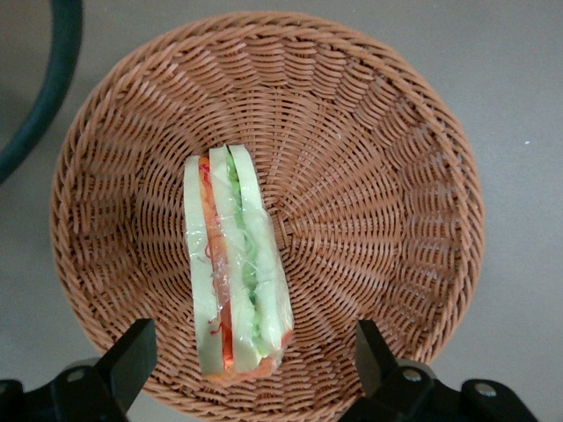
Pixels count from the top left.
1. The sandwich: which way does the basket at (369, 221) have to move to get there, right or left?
left
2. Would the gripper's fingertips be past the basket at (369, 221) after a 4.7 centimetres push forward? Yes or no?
no
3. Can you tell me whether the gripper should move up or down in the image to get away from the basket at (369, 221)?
down
